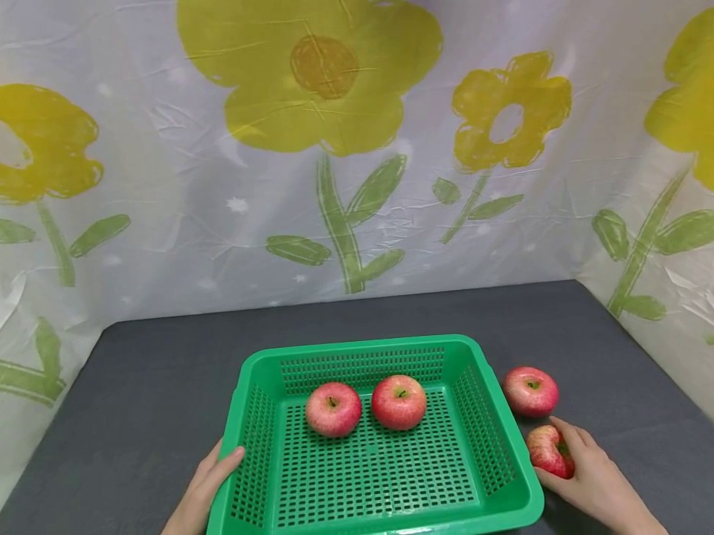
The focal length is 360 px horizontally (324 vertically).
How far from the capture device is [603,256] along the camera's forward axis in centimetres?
70.9

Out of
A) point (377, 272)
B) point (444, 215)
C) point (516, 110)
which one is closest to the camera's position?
point (516, 110)

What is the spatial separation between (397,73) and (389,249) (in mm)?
319

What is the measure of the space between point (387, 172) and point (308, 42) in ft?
0.676

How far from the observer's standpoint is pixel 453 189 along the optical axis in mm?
570

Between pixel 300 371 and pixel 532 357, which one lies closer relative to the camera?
pixel 300 371

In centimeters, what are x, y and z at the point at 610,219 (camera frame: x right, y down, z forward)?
(49.2, -10.3, 66.0)

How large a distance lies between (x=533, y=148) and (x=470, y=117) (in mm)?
128

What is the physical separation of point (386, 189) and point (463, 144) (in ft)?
0.442

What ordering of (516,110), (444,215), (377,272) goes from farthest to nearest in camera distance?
(377,272)
(444,215)
(516,110)

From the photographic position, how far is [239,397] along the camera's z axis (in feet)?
1.576

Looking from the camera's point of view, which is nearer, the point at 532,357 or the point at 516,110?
the point at 516,110

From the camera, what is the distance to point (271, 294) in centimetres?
72.2

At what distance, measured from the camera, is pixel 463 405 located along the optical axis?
532mm

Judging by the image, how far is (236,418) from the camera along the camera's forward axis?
0.456 meters

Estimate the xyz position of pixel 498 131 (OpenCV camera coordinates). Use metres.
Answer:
(0.207, -0.221, 0.509)

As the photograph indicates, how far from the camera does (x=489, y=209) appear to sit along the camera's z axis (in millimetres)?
608

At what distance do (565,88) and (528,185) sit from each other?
0.165 m

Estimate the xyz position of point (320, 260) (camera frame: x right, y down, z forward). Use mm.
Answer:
(-66, -14, 652)

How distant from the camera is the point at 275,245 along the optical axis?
1.957ft

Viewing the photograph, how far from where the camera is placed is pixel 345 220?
58.2 cm

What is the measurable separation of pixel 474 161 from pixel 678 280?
38.6 centimetres

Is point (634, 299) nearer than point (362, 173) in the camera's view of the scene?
No
